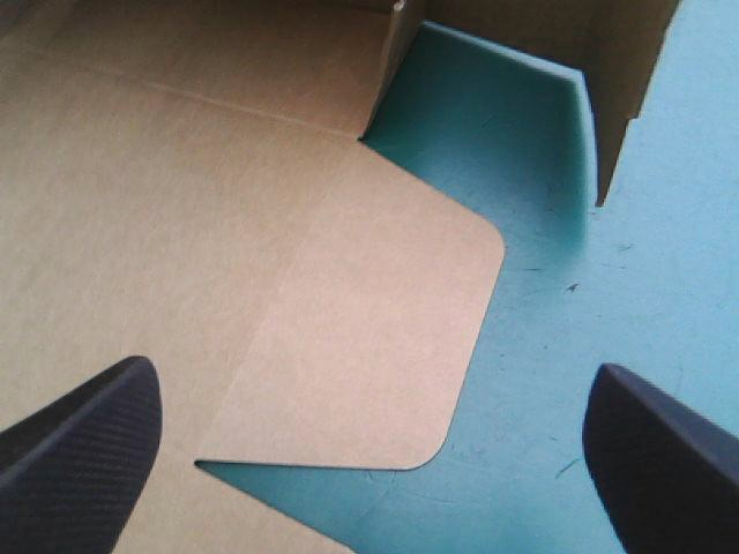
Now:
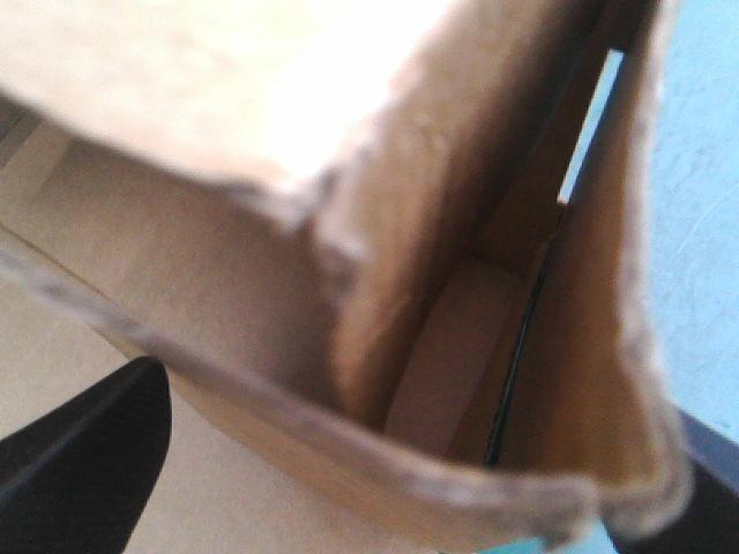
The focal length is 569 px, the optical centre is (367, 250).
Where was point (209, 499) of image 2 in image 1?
[209, 158]
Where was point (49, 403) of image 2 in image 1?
[77, 138]
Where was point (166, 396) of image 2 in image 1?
on the gripper
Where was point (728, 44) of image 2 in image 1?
out of view
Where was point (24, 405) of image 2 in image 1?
[58, 144]
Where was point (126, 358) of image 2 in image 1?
[129, 104]
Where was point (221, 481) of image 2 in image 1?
[215, 148]
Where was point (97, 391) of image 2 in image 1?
on the gripper
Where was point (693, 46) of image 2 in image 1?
out of view
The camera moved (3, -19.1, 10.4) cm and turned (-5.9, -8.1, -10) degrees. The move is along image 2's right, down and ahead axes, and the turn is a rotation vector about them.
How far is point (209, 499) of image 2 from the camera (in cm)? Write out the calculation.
In image 1: (209, 158)
Lens distortion: small
With the camera's turn undone = (209, 158) rotated by (5.9, 8.1, 10) degrees = (313, 81)
Disparity in y = 81 - 499 = -418 px
Pixels from centre = 81 - 250 = -169 px
Depth = (focal length · move down - pixels from centre · move ahead) / disparity = (569 · (-19.1) - (-169) · 10.4) / (-418) = (-10867.9 - (-1757.6)) / (-418) = -9110.3 / (-418) = 21.8 cm
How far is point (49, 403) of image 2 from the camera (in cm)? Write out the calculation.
In image 1: (77, 138)
Lens distortion: small
With the camera's turn undone = (77, 138) rotated by (5.9, 8.1, 10) degrees = (193, 43)
Disparity in y = 43 - 403 = -360 px
Pixels from centre = 43 - 250 = -207 px
Depth = (focal length · move down - pixels from centre · move ahead) / disparity = (569 · (-19.1) - (-207) · 10.4) / (-360) = (-10867.9 - (-2152.8)) / (-360) = -8715.1 / (-360) = 24.2 cm
